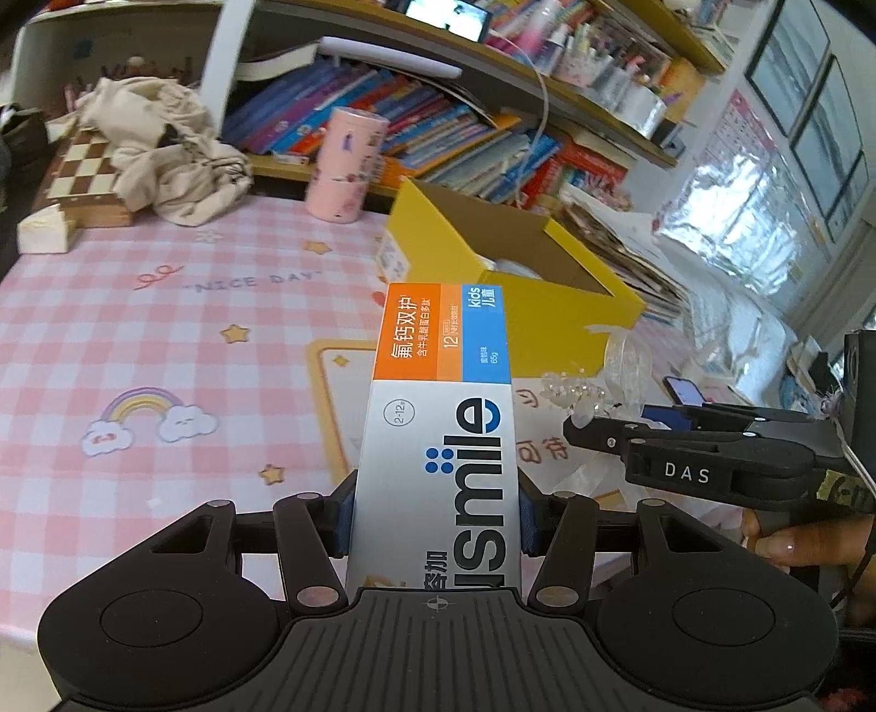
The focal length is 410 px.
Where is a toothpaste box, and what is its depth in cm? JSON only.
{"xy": [436, 515], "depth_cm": 11.8}
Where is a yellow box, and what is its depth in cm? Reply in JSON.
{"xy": [436, 236], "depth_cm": 37.9}
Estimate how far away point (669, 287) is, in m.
0.72
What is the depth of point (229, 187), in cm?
46.7
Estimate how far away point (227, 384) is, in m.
0.29
